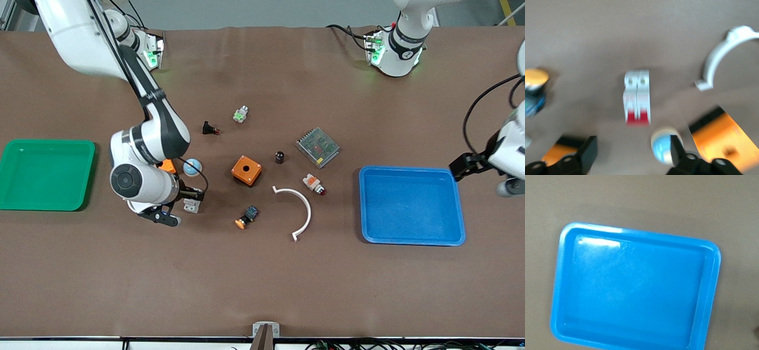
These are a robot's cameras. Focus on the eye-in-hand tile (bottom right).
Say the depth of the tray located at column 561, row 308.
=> ~53.8 centimetres
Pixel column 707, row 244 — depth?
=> ~50.9 centimetres
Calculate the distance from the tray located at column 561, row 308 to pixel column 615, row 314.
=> ~12.1 centimetres
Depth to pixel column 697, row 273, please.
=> ~54.2 centimetres
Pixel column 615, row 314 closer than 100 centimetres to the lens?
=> yes
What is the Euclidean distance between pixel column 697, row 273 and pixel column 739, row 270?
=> ~8.5 centimetres
